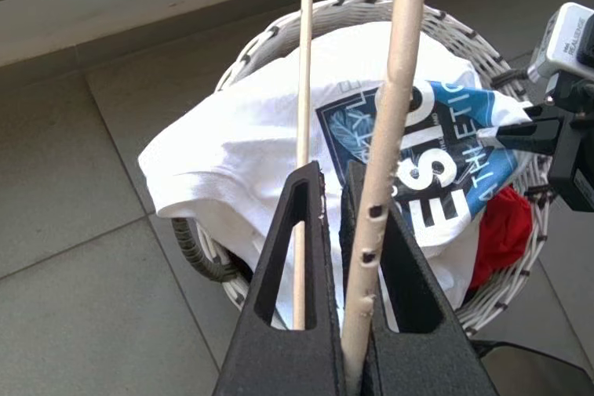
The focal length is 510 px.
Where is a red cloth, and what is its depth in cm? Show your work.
Pixel: (504, 227)
Edges: (488, 278), (517, 193)
Size in pixels = √((517 − 488)² + (278 − 193)²) = 90 px
Physical size ≈ 8.8 cm
Depth = focal length × physical size ÷ size in pixels = 510 × 8.8 ÷ 90 = 49.9 cm
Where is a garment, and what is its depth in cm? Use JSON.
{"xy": [218, 161], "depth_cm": 40.0}
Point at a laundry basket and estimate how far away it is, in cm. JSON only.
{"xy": [351, 10], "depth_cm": 50.7}
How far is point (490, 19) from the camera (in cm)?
99.6
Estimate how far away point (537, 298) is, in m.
0.918
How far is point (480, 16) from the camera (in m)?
0.988
